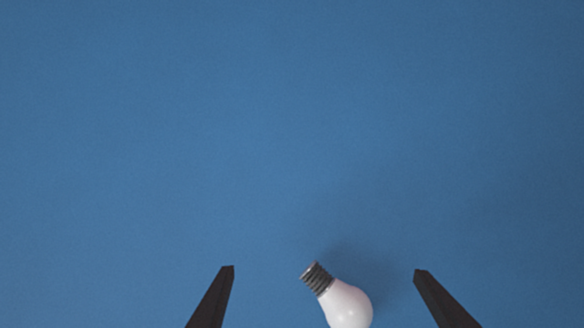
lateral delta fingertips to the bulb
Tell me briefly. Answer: Something like 6 millimeters to the right.
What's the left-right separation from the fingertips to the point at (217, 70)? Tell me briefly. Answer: From here, 55 millimeters to the left.
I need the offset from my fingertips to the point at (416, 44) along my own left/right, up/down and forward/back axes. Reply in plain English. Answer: 61 millimeters to the right, 92 millimeters up and 88 millimeters forward to reach the point at (416, 44).
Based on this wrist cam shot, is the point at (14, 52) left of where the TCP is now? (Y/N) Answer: Y
